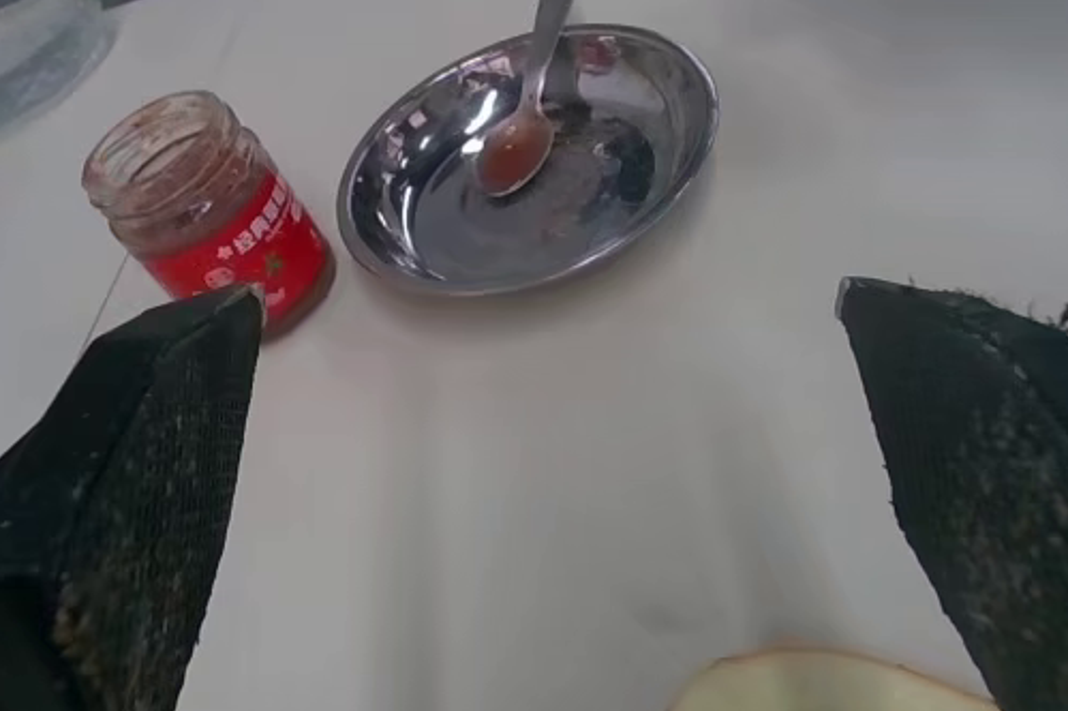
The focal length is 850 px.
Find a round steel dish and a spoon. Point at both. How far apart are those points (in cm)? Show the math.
Round steel dish: pixel (634, 110), depth: about 31.4 cm
Spoon: pixel (514, 153), depth: about 32.2 cm
Offset across the image: about 4.7 cm
Depth offset = 32.2 - 31.4 = 0.8 cm
Straight-line distance = sqrt(offset across the image^2 + depth offset^2) = sqrt(4.7^2 + 0.8^2) = 4.8 cm
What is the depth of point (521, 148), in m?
0.32
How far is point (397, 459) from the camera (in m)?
0.25
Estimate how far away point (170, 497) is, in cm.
7.2
